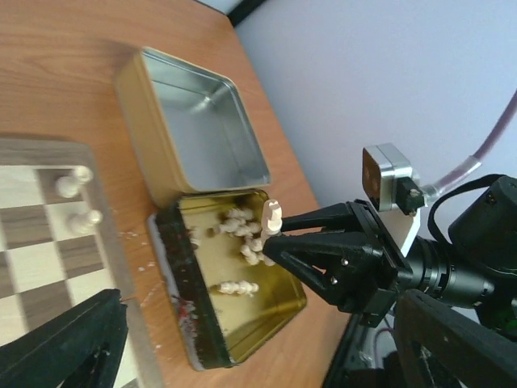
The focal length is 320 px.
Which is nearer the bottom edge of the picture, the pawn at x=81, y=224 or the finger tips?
the finger tips
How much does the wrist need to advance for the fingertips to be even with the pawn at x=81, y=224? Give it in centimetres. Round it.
13
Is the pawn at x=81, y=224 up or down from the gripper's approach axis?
down
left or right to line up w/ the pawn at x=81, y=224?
left
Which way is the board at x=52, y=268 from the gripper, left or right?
left
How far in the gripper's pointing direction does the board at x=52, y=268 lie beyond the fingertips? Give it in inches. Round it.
4
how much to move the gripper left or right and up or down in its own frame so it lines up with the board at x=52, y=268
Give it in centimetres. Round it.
15 to the left; 7 down
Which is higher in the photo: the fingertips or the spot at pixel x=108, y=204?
the spot at pixel x=108, y=204
